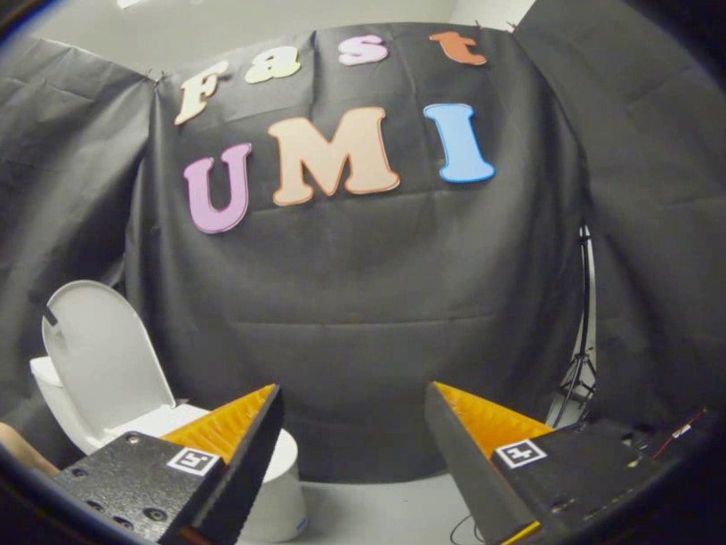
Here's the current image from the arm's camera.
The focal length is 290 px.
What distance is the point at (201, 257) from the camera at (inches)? roughly 15.9 in
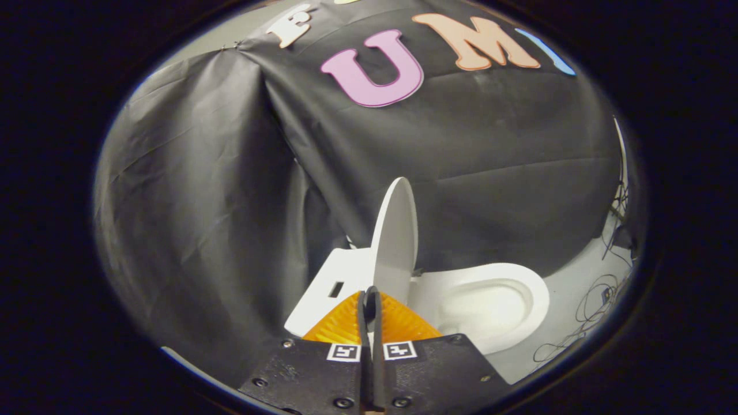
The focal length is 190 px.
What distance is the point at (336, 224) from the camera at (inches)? roughly 21.2 in
